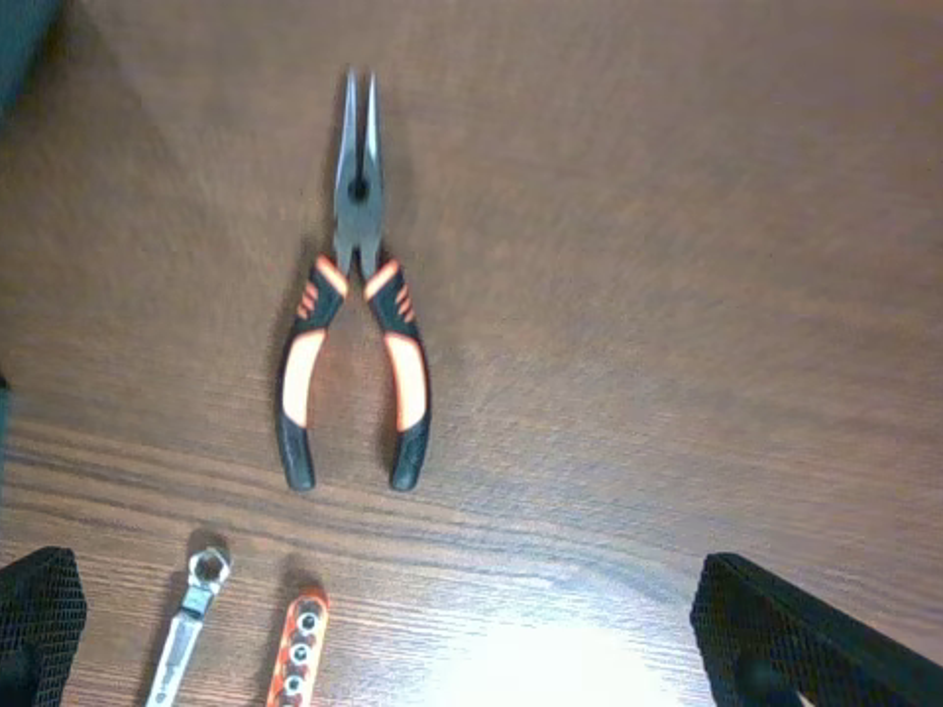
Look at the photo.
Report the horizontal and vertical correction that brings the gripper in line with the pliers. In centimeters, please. You point straight at the pliers after moving 1.2 centimeters to the left and 2.9 centimeters up.
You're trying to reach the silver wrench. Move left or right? Horizontally, the silver wrench is offset from the gripper to the left.
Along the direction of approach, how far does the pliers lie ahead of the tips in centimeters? Along where the gripper points, the separation between its tips and the pliers is 19.1 centimeters.
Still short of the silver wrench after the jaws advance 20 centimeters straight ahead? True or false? False
